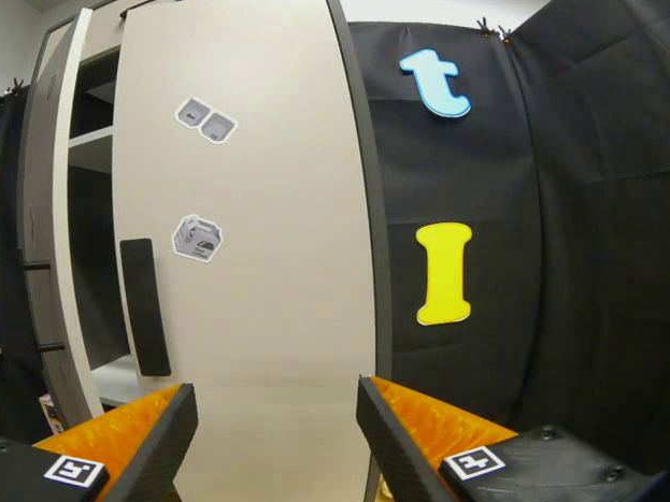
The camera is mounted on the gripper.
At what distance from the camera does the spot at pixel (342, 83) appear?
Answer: 14 in
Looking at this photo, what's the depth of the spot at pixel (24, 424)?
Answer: 21 in
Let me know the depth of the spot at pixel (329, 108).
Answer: 14 in
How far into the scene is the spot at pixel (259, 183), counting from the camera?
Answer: 13 in
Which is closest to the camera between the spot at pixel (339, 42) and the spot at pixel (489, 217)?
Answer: the spot at pixel (339, 42)
